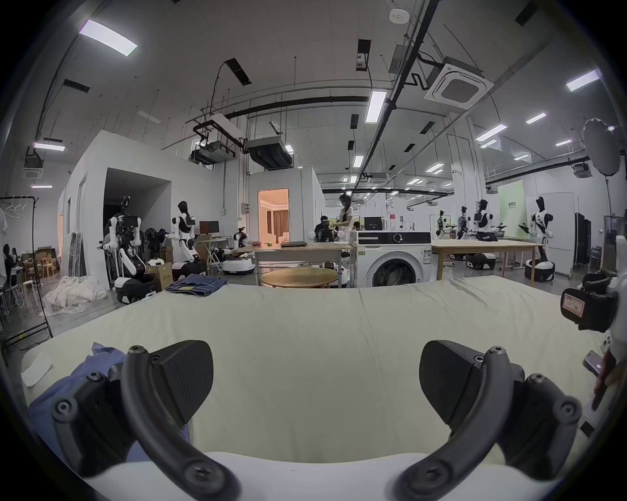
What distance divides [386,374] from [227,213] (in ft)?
20.890

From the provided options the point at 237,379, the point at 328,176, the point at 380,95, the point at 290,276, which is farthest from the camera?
the point at 328,176

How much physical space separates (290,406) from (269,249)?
4.248 feet

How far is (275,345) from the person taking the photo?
1.382 ft

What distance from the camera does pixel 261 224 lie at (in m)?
6.601

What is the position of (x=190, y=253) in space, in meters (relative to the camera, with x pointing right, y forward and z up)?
(-2.383, 3.107, -0.042)

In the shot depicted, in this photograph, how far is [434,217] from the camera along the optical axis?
6149 mm

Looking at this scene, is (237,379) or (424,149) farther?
(424,149)

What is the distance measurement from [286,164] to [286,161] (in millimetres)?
163

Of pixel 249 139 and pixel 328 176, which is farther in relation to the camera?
pixel 328 176

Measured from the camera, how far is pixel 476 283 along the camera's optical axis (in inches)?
28.32

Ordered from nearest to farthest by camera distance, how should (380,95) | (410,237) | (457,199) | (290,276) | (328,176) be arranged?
1. (410,237)
2. (290,276)
3. (380,95)
4. (457,199)
5. (328,176)

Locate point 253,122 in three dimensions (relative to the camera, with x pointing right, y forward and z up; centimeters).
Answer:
(-220.4, 548.8, 470.0)

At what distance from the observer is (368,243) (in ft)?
4.181

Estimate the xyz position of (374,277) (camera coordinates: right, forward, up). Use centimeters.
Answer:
(44.5, 131.3, -19.6)

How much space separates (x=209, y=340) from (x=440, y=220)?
7.029 meters

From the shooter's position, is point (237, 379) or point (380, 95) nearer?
point (237, 379)

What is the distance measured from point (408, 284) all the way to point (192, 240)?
371.8cm

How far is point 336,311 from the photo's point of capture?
62.5cm

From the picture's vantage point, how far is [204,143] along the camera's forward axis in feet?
14.440

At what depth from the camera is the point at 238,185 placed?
221.73 inches

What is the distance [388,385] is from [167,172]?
551.6 cm

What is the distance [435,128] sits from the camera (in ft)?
18.280
